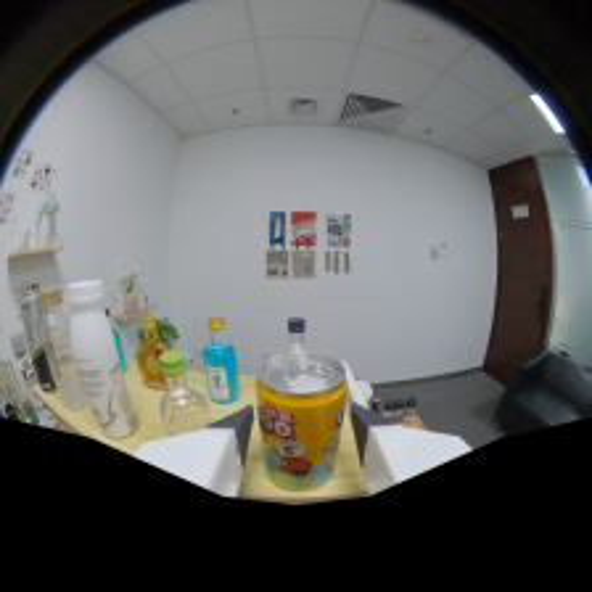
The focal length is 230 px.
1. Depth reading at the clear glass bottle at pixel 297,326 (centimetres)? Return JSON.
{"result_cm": 23.4}
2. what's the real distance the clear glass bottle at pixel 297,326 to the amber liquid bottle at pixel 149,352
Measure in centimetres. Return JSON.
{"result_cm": 18.9}
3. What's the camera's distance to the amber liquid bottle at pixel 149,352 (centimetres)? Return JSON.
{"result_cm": 24.1}
